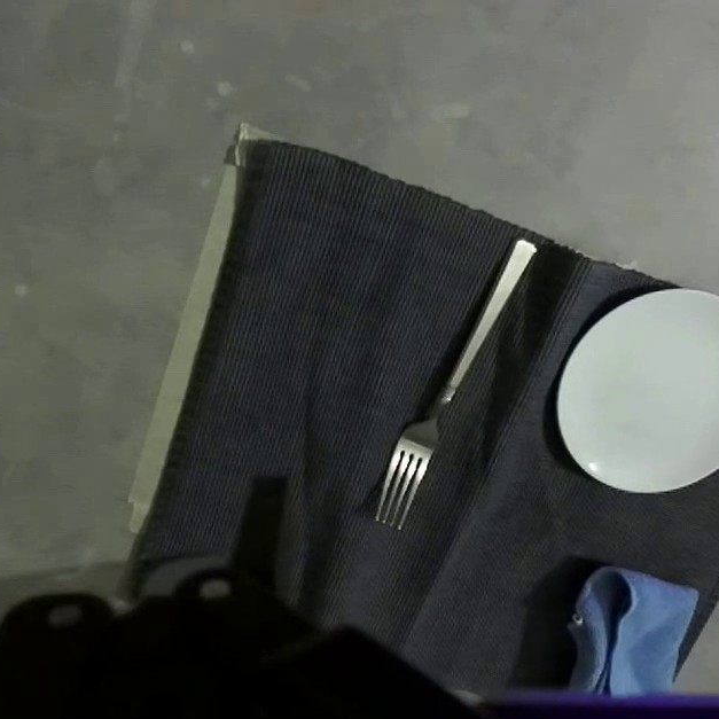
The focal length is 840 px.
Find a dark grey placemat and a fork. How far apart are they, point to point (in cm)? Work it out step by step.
Dark grey placemat: at (361, 265), depth: about 51.4 cm
Fork: at (412, 454), depth: about 55.9 cm
Offset in the image plane: about 12.2 cm
Depth offset = 55.9 - 51.4 = 4.5 cm
Distance = sqrt(offset in the image plane^2 + depth offset^2) = sqrt(12.2^2 + 4.5^2) = 13.0 cm
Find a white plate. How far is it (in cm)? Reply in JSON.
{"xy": [667, 374], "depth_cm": 55.1}
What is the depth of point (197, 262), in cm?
50.9
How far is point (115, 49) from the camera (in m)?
0.46
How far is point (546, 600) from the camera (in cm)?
61.5
